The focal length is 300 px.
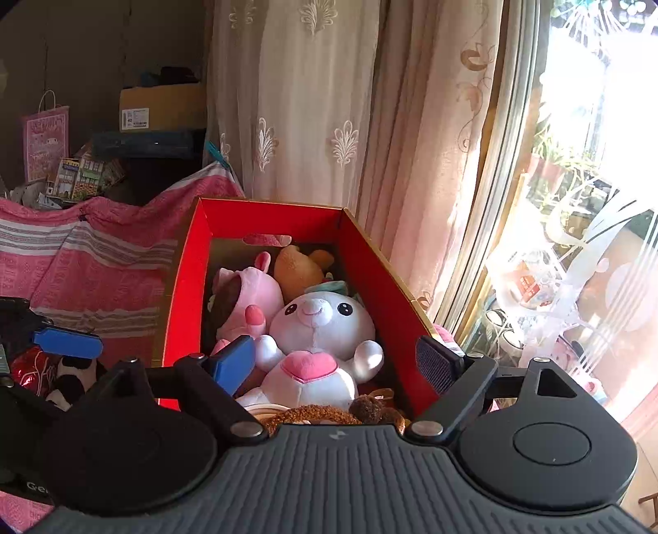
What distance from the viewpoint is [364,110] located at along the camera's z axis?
0.58 m

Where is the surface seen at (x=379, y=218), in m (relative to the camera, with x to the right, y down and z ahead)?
(0.106, -0.122, 0.782)

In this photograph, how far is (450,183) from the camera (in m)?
0.61

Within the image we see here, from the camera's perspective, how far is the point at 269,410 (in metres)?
0.24

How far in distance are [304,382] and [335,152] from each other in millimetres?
475

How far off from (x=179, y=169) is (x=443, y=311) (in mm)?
898

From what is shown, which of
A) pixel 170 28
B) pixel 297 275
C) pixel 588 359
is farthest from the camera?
pixel 170 28

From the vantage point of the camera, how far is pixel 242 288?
406 millimetres

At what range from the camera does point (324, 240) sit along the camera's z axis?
556 mm

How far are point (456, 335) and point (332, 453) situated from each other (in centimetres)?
108.8

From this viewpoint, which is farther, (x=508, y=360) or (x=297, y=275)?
(x=508, y=360)

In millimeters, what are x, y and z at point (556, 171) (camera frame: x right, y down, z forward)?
(500, -216, 553)

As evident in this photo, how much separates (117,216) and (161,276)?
19.4 centimetres

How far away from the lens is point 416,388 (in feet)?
0.99

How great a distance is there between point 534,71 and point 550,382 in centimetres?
85.2

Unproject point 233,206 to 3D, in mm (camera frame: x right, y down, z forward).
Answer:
(-167, -96, 471)

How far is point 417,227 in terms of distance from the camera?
700 mm

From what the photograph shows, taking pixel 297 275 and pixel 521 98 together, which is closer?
pixel 297 275

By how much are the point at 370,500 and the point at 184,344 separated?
27.2cm

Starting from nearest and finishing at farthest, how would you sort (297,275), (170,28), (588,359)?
1. (297,275)
2. (588,359)
3. (170,28)

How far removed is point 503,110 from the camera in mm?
638

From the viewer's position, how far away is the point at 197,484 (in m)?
0.04

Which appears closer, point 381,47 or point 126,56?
point 381,47
